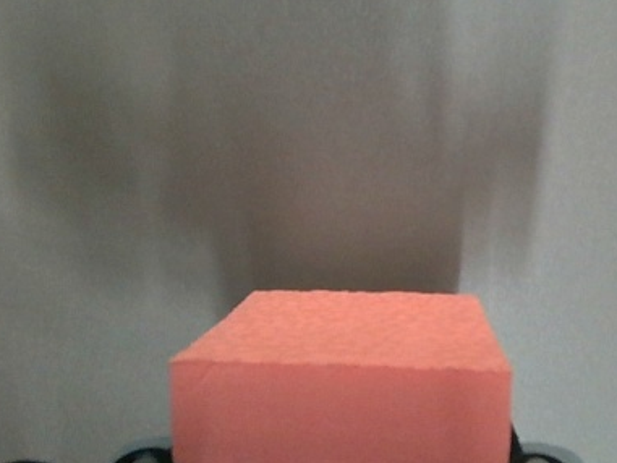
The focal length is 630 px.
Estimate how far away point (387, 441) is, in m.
0.10
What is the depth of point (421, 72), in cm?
17.0
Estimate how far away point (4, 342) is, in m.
0.18
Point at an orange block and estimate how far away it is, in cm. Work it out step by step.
Position in the image: (340, 418)
Edges: (172, 432), (509, 432)
Size in pixels = 509 - 172 = 337 px
True size ≈ 5.7 cm
Depth = focal length * true size / size in pixels = 630 * 5.7 / 337 = 10.7 cm
